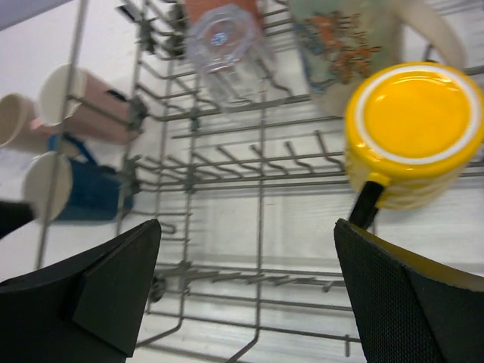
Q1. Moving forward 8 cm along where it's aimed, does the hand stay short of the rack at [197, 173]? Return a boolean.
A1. True

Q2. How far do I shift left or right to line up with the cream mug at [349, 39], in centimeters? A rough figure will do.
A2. I'd say 7 cm right.

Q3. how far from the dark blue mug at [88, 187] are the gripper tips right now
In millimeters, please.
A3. Around 265 mm to the dark blue mug at [88, 187].

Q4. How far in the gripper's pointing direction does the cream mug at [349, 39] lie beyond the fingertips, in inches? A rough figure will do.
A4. About 5 in along the axis.

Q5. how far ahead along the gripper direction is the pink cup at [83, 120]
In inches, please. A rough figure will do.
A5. 8 in from the fingertips.

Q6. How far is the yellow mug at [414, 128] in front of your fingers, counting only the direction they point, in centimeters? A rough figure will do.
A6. About 6 cm along the axis.

